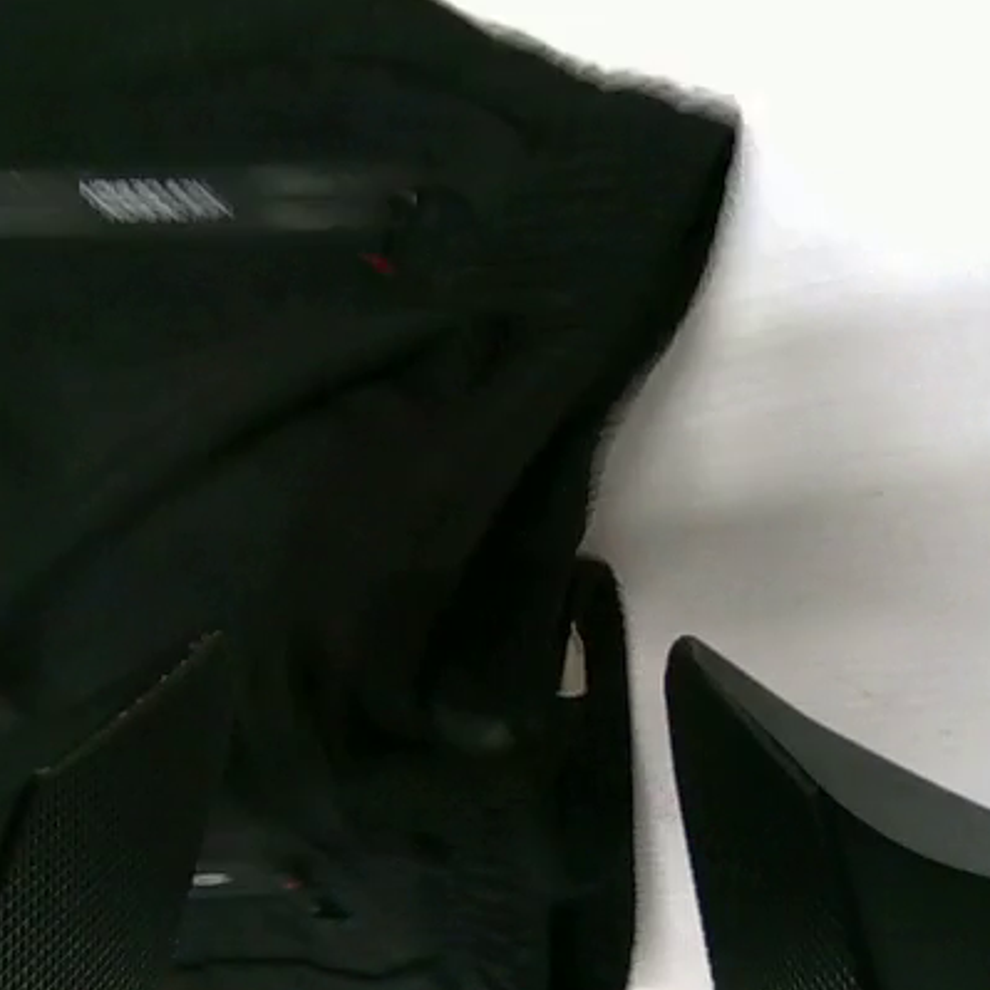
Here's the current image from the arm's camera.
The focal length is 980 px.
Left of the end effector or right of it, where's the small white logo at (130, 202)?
Easy: left.
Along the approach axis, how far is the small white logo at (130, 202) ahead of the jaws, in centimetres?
About 13.9 cm, forward only.
